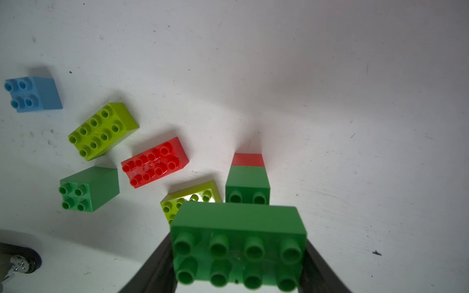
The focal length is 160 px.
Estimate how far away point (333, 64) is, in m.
0.163
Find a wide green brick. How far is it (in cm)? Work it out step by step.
Pixel: (237, 243)
Opposite edges: (171, 240), (304, 250)
Size in pixels = sqrt((304 - 171)**2 + (250 - 240)**2) = 133 px
Real size ~ 5.6 cm
Depth = focal length * real size / size in pixels = 160 * 5.6 / 133 = 6.7 cm
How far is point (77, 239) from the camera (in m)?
0.233
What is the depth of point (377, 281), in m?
0.219
